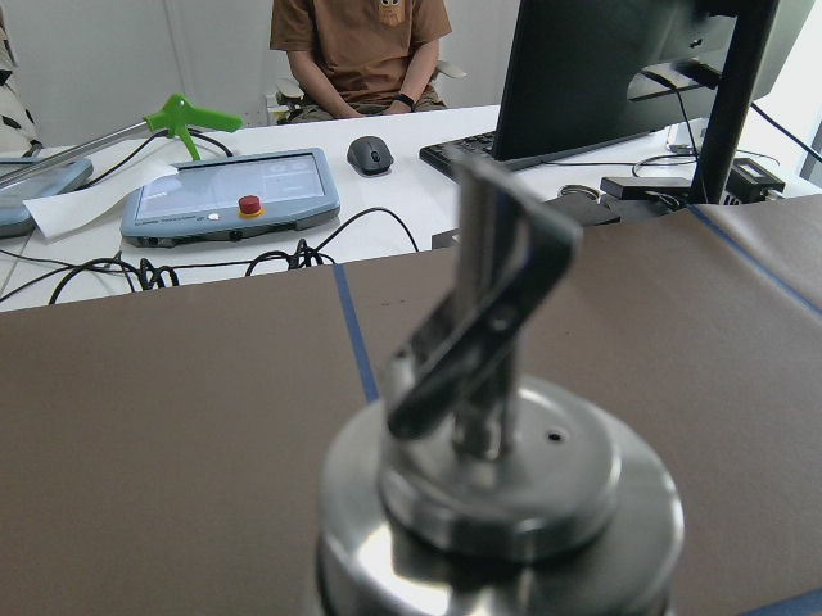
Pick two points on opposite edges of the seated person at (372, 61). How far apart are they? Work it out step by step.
Physical span ≈ 44.9 cm
Edges: (289, 61), (437, 61)
Span in the image = 437 - 289 = 148 px
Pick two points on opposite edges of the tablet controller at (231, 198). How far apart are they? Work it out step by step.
Physical span ≈ 29.7 cm
Edges: (123, 211), (335, 186)
Span in the image = √((335 - 123)² + (211 - 186)²) = 213 px
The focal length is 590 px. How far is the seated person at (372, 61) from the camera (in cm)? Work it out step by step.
Distance from the camera = focal length · physical span / span in the image = 590 · 44.9 / 148 = 179.0 cm
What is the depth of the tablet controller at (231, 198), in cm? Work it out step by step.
Distance from the camera = focal length · physical span / span in the image = 590 · 29.7 / 213 = 82.3 cm
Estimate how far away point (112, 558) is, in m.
0.337
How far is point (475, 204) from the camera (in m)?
0.145
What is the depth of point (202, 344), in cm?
48.7
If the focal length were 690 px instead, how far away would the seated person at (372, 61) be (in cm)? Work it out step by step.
Distance from the camera = focal length · physical span / span in the image = 690 · 44.9 / 148 = 209.3 cm
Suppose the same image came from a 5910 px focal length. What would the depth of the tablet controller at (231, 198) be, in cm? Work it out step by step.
Distance from the camera = focal length · physical span / span in the image = 5910 · 29.7 / 213 = 824.1 cm
